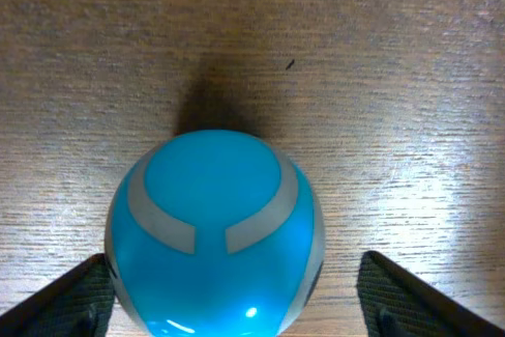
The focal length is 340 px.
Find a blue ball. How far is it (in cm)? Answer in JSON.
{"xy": [215, 233], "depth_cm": 7.6}
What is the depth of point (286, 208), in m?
0.082
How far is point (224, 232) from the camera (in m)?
0.076
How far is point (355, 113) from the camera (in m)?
0.114
